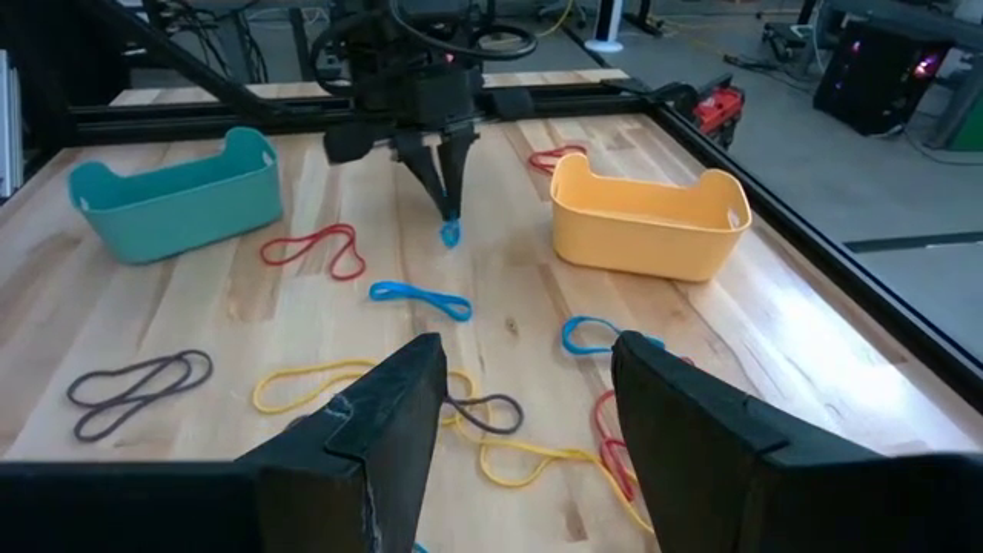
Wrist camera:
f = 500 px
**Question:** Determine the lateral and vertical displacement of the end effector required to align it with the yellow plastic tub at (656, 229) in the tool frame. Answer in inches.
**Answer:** right: 4.5 in; down: 1.8 in

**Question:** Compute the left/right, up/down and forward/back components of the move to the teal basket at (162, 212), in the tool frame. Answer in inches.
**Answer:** left: 10.6 in; down: 1.5 in; forward: 11.2 in

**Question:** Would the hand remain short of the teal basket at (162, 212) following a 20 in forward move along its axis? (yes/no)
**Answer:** no

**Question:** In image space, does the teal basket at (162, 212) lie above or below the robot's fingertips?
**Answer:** above

